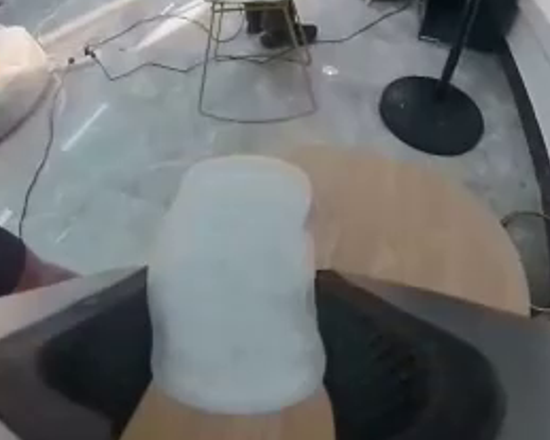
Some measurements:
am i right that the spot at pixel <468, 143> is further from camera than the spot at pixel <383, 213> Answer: Yes
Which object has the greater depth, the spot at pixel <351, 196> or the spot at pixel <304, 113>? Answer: The spot at pixel <304, 113>
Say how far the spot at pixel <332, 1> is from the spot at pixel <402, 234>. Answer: 72.4 inches
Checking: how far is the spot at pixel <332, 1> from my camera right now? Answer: 66.1 inches
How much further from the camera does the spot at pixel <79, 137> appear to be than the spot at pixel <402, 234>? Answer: 27.8 inches
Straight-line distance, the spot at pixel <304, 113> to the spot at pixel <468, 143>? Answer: 25.6 inches
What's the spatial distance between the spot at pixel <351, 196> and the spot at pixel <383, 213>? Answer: 2.1 inches
